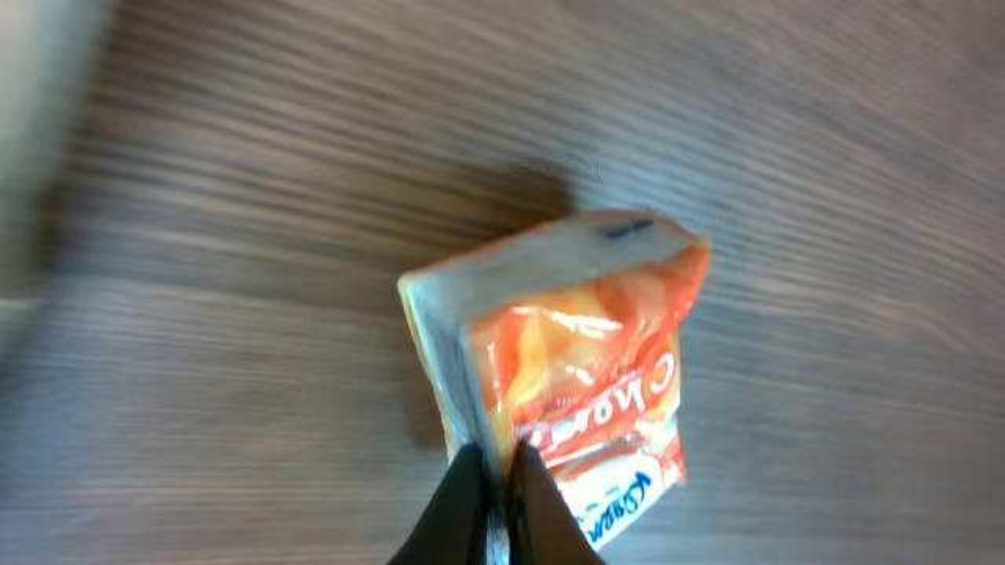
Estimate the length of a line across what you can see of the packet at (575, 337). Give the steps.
True size ≈ 6.6 cm
Opposite edges: (541, 226), (631, 519)
Apparent size = √((631 - 541)² + (519 - 226)²) = 307 px
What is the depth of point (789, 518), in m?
0.196
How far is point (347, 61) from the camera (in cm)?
9.0
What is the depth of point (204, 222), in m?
0.091
